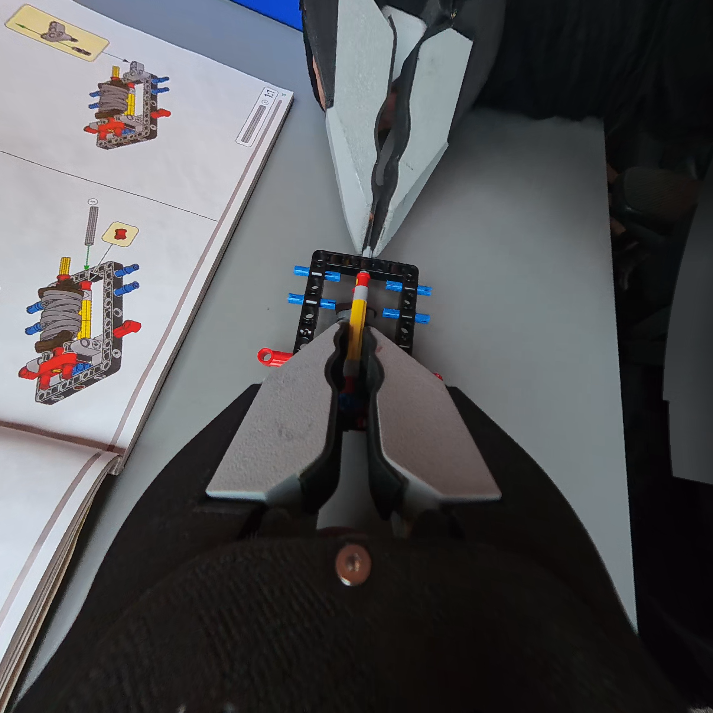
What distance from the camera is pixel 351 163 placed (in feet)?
0.458

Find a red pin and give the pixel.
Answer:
(270, 355)

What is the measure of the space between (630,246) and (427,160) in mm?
971

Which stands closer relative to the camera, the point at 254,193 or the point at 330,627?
the point at 330,627

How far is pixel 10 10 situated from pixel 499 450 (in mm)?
366

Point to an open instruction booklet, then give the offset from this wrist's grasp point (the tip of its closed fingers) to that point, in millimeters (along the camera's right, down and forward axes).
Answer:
(135, 231), offset (-120, -53, 10)

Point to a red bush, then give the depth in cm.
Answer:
(362, 278), 15.4 cm

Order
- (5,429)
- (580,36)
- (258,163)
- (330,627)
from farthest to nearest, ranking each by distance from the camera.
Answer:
(580,36)
(258,163)
(5,429)
(330,627)

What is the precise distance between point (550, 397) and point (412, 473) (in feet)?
0.556

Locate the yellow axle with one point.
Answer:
[357, 320]

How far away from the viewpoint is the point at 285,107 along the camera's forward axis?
0.216 meters

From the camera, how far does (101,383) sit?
0.136 meters

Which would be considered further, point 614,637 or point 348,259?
point 348,259

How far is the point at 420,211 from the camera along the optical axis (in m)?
0.219

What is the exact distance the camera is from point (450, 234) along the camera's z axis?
219mm

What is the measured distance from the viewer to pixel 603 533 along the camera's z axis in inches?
6.80

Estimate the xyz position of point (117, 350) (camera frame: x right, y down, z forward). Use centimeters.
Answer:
(-11.3, -0.3, 14.2)

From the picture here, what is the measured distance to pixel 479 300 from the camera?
0.206 metres

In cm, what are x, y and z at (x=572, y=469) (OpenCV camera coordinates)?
(13.1, 6.9, 18.1)

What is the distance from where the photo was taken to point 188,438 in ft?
0.461

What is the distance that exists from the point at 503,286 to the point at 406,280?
99 millimetres
